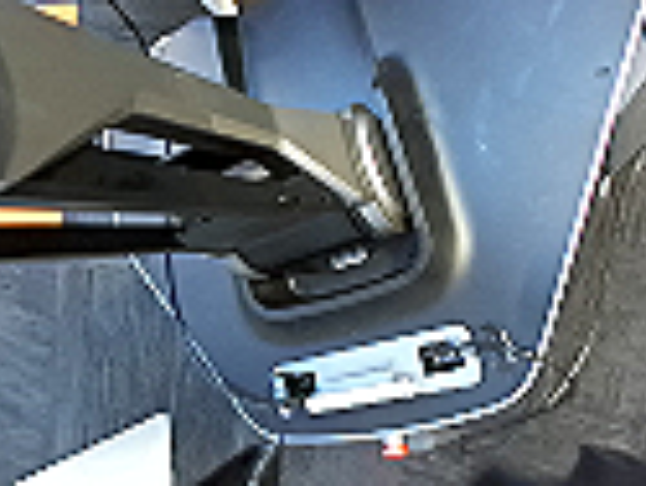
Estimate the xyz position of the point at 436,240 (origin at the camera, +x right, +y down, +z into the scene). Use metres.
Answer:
(0.111, -0.002, 0.433)

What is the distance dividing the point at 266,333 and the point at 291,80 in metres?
0.315

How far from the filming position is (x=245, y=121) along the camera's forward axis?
29.7cm

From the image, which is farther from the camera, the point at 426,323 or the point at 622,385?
the point at 622,385

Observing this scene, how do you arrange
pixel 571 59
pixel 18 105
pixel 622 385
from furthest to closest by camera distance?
pixel 622 385
pixel 571 59
pixel 18 105

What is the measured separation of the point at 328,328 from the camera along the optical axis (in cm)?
48.0

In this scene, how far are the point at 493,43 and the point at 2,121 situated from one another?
40.8 centimetres

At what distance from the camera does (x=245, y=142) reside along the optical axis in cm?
30.1

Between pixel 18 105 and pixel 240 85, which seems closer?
pixel 18 105

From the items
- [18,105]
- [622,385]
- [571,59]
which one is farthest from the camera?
[622,385]

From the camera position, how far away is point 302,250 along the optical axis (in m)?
0.455

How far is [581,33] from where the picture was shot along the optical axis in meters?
0.389

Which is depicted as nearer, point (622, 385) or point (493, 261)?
point (493, 261)

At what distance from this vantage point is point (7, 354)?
1264 mm

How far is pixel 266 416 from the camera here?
51.1cm

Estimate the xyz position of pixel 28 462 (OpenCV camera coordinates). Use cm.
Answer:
(-78.9, 59.1, 124.8)

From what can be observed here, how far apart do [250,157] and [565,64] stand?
11.61 inches

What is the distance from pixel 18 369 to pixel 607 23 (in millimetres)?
1469

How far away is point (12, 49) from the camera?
0.572 ft

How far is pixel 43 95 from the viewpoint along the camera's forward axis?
0.181 m

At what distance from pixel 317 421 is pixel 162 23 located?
0.935 metres

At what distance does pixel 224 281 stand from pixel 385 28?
1.114 feet

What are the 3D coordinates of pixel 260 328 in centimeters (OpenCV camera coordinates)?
(-7.0, 9.8, 52.2)
